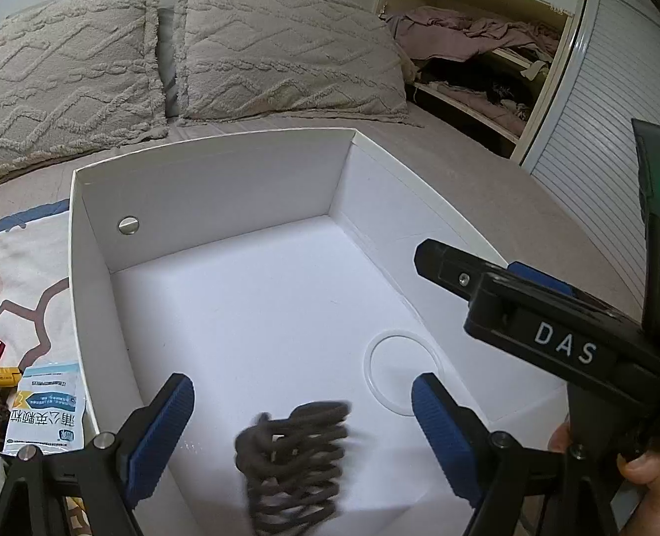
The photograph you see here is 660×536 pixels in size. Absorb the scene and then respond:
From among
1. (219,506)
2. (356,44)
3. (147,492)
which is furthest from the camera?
(356,44)

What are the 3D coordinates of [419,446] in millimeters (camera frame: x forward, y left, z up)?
(200, -73, -136)

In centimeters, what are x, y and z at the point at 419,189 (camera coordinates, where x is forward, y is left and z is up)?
(24.8, -7.7, 6.7)

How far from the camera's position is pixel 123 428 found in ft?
0.202

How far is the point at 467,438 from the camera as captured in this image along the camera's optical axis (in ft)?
0.217

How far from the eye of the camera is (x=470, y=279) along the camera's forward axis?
4.40 inches

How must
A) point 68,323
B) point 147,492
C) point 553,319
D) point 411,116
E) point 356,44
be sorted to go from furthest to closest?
point 411,116, point 356,44, point 68,323, point 553,319, point 147,492

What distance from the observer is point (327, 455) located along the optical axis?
7.17 inches

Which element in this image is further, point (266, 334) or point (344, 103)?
point (344, 103)

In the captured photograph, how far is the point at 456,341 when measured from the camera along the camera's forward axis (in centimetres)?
25.7

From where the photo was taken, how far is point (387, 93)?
2.531ft

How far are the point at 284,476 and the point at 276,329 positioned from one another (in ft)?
0.390

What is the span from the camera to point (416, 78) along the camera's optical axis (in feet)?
3.344

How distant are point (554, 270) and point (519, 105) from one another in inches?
29.76

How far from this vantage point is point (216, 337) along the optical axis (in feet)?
0.742

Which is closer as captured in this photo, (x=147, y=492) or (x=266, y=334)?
(x=147, y=492)

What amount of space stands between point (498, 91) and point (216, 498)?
1319mm

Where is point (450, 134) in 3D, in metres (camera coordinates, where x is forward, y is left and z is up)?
(0.862, -0.392, 0.431)

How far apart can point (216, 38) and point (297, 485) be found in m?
0.718

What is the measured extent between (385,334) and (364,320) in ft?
0.074

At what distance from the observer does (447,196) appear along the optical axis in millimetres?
526

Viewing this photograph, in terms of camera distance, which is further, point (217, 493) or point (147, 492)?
point (217, 493)

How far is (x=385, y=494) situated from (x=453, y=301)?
0.167 m
